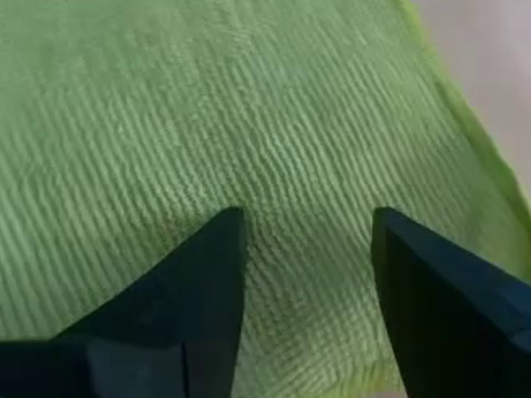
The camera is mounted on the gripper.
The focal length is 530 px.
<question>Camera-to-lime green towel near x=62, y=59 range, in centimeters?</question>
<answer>11.8 cm</answer>
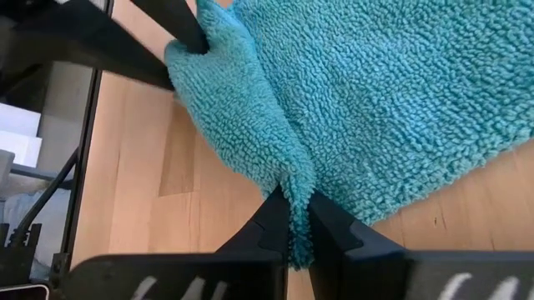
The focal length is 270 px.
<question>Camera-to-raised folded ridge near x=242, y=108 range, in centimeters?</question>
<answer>12.1 cm</answer>
